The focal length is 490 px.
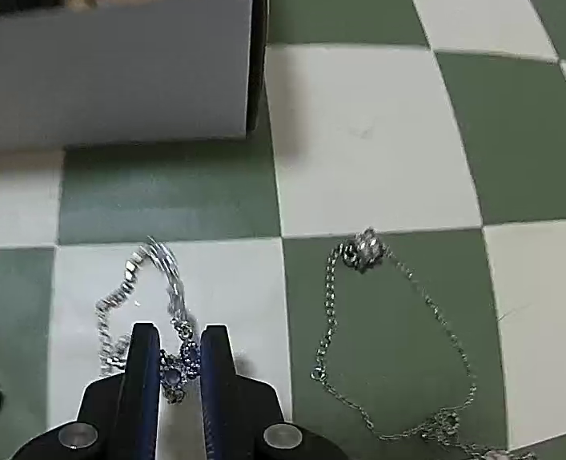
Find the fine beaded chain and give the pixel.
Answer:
[138,300]

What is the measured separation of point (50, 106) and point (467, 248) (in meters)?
0.15

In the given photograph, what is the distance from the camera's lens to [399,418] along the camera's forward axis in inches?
5.77

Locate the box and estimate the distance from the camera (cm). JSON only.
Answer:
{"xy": [38, 92], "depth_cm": 13.1}

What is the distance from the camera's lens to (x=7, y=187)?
0.514 feet

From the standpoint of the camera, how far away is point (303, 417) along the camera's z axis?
0.471ft

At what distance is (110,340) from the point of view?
144 millimetres

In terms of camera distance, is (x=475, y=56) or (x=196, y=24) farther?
(x=475, y=56)

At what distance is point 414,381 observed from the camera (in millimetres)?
151

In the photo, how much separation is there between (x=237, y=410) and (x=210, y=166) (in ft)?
0.32

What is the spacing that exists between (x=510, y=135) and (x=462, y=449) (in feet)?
0.40

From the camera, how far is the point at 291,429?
0.08 meters

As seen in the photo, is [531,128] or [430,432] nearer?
[430,432]

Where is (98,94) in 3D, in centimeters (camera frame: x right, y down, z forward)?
(-5.5, -4.1, 13.7)

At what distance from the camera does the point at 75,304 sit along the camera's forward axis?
0.15 meters

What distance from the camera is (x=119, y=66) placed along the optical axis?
126mm

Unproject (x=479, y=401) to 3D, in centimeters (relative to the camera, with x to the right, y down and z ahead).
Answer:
(6.9, 5.7, 15.1)

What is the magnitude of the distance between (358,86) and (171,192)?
0.273 ft
